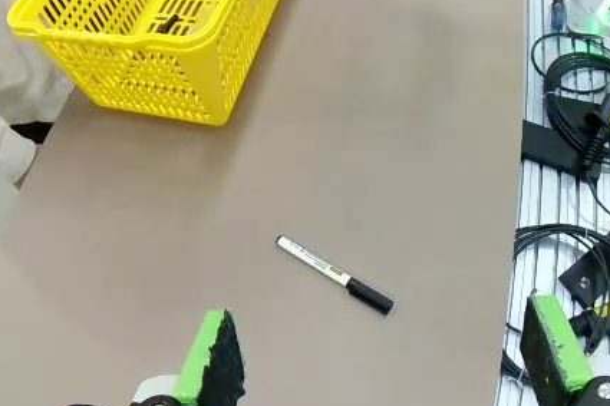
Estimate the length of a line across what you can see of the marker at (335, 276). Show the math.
Physical size ~ 13.5 cm
Endpoints: (277, 241), (389, 308)
Size in pixels = sqrt((389 - 277)**2 + (308 - 241)**2) = 131 px
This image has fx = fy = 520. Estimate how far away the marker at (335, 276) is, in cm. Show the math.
Depth = focal length * physical size / size in pixels = 520 * 13.5 / 131 = 53.6 cm
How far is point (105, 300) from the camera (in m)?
0.497
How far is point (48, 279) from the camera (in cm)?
50.6
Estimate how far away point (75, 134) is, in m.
0.604
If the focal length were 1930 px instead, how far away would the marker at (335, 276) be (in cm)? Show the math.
Depth = focal length * physical size / size in pixels = 1930 * 13.5 / 131 = 198.9 cm
